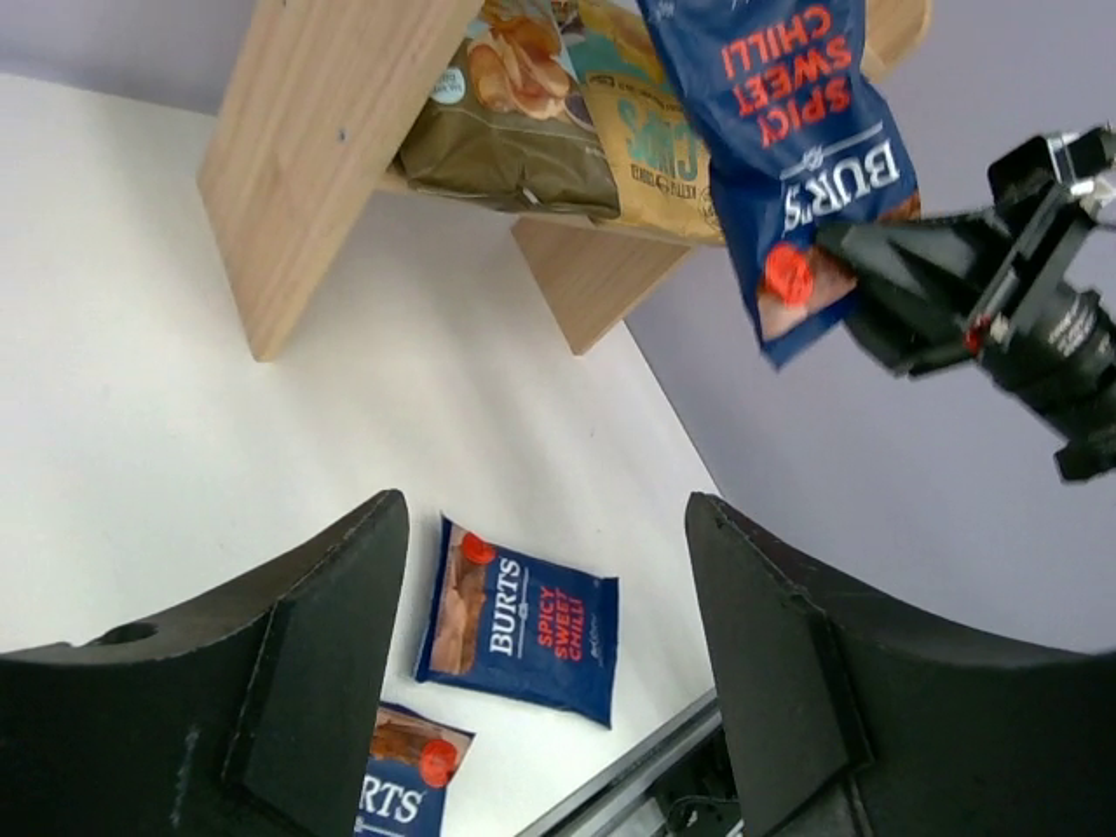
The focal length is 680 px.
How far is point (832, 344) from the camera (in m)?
0.822
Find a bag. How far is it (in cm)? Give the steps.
Location: (520, 626)
Edges: (508, 697), (542, 559)
Span in pixels = √((542 − 508)² + (697 − 559)²) = 142 px
True span ≈ 11.9 cm
Distance = focal length × true span / span in pixels = 680 × 11.9 / 142 = 57.0 cm
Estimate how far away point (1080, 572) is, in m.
0.687
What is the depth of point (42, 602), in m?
0.384
